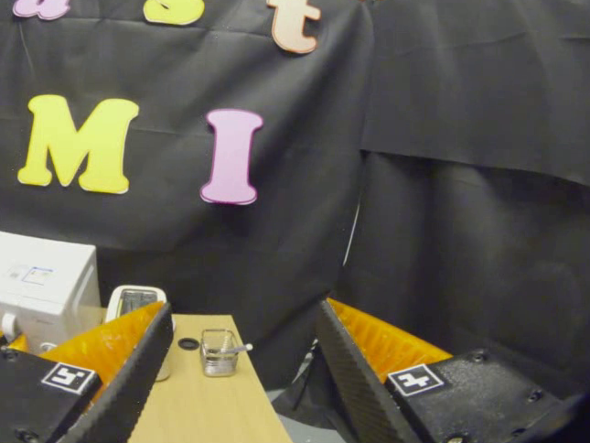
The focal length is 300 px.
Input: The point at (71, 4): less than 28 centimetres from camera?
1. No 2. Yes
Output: 1
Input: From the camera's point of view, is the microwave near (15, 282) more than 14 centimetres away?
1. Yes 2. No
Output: 1
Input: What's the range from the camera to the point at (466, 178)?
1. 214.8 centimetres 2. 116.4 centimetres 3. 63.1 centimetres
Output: 3
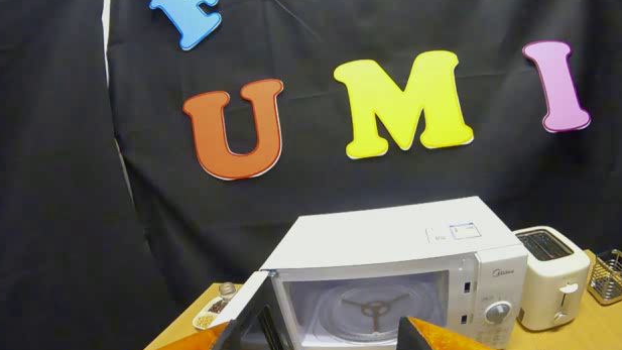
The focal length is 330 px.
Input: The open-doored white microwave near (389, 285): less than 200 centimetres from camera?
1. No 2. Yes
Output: 2
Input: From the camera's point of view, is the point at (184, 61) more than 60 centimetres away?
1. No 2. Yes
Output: 2
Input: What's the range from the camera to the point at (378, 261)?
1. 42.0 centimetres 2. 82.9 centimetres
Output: 1
